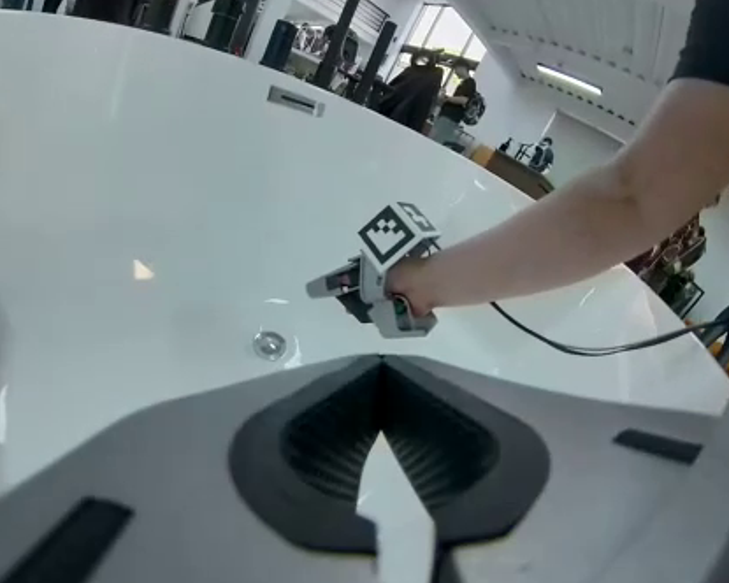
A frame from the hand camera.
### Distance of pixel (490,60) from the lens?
295.6 cm

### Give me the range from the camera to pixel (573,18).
138.3 cm

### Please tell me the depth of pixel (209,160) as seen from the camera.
37.2 cm

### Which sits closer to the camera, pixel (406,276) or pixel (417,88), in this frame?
Pixel (406,276)

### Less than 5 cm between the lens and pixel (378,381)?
No

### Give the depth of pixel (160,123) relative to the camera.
29.8 cm

